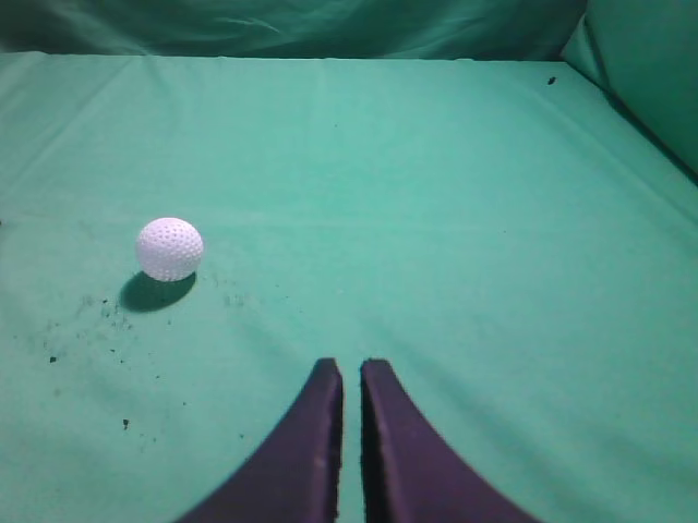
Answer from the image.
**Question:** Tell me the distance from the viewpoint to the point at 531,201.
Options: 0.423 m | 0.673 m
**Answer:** 0.423 m

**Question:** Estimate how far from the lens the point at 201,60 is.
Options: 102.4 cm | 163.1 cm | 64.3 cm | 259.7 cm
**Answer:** 64.3 cm

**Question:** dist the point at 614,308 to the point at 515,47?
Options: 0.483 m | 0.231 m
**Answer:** 0.483 m

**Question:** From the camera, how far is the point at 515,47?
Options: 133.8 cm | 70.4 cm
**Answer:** 70.4 cm

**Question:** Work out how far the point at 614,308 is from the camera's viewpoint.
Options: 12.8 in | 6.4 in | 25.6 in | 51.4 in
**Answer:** 12.8 in

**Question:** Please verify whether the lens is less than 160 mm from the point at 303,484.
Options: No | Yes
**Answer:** Yes

